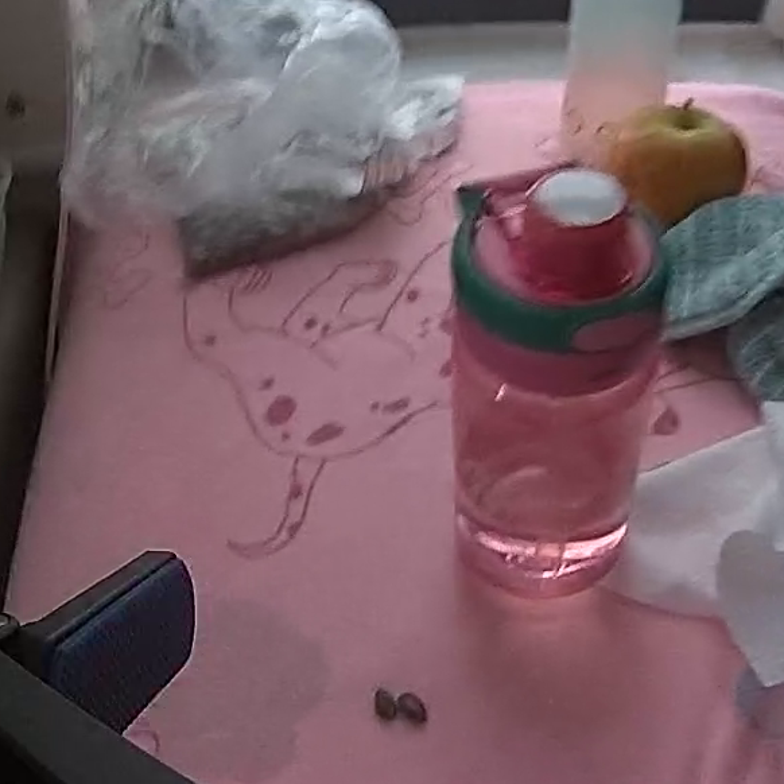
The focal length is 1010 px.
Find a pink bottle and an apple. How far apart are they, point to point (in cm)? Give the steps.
Pink bottle: pixel (551, 398), depth ≈ 30.6 cm
Apple: pixel (679, 162), depth ≈ 53.1 cm
Difference in the image plane ≈ 12.9 cm
Depth difference = 53.1 − 30.6 = 22.5 cm
Distance = √(difference in the image plane² + depth difference²) = √(12.9² + 22.5²) = 25.9 cm
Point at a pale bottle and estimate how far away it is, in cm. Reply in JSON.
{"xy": [621, 7], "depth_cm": 56.0}
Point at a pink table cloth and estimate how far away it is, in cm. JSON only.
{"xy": [194, 371], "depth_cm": 47.4}
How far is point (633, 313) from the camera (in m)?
0.294
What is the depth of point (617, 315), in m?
0.291
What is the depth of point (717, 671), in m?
0.377
